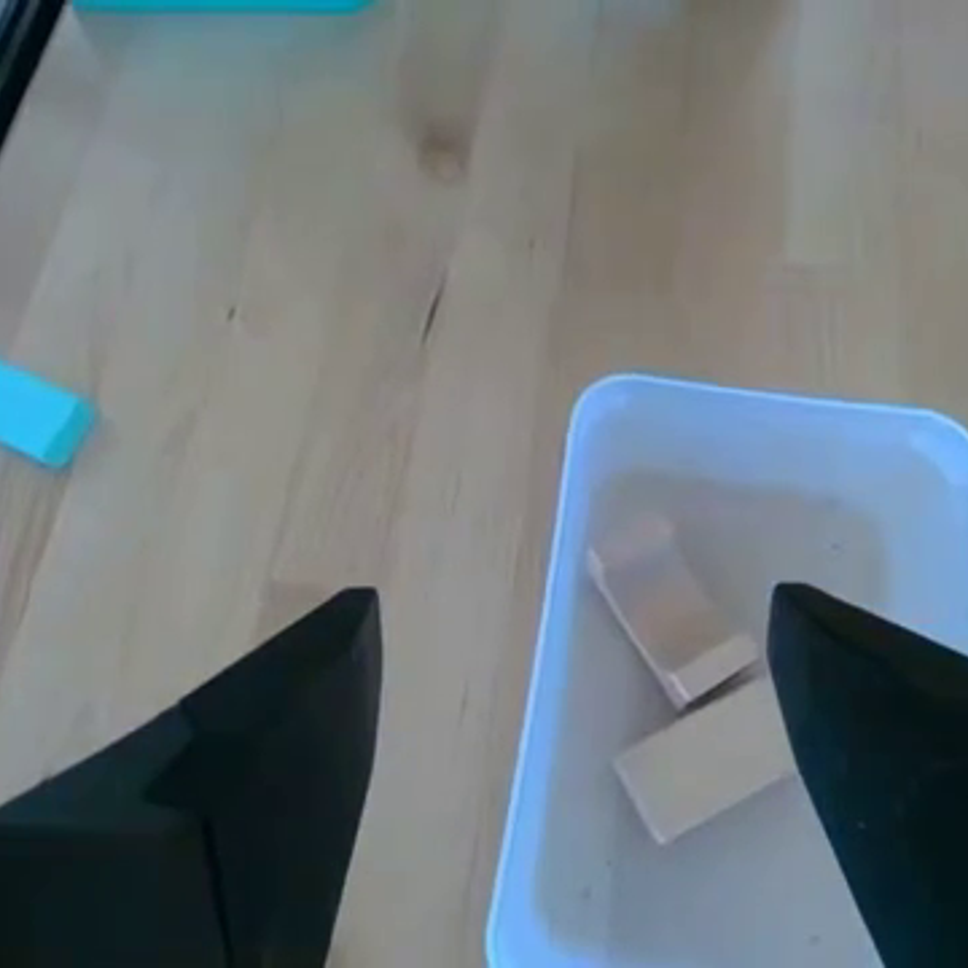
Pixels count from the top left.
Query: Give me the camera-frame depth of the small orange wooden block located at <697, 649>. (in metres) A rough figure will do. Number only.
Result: 0.30
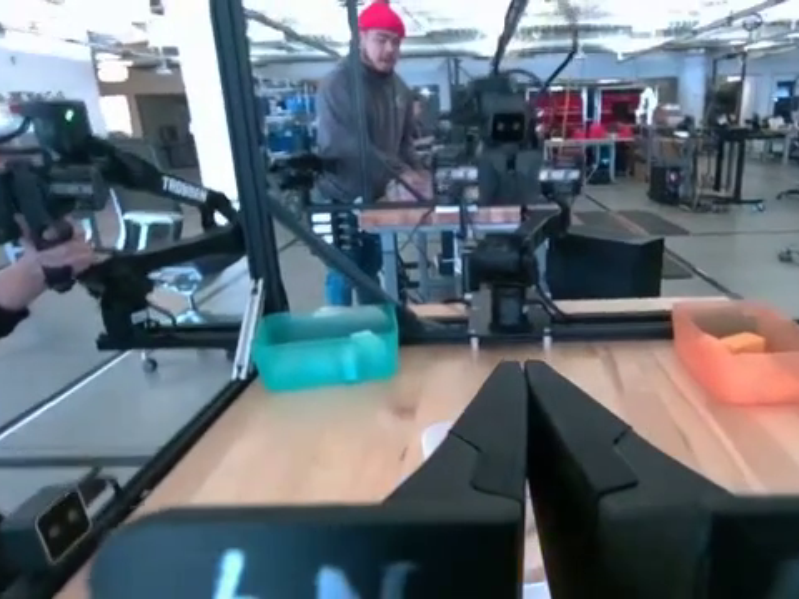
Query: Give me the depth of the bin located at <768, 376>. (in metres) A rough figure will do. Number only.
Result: 0.60
